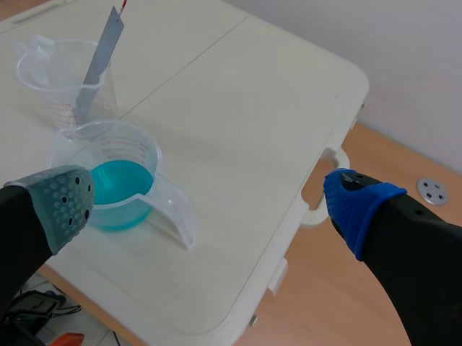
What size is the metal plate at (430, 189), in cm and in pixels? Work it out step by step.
Actual size ≈ 8.0 cm
Edges: (417, 184), (447, 199)
Size in the image = √((447 - 417)² + (199 - 184)²) = 34 px
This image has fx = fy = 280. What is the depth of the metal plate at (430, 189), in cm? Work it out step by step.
Depth = focal length · actual size / size in the image = 280 · 8.0 / 34 = 65.9 cm
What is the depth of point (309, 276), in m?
0.539
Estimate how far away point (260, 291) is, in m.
0.299
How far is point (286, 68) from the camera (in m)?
0.505
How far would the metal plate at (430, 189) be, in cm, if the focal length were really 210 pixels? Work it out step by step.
Depth = focal length · actual size / size in the image = 210 · 8.0 / 34 = 49.4 cm
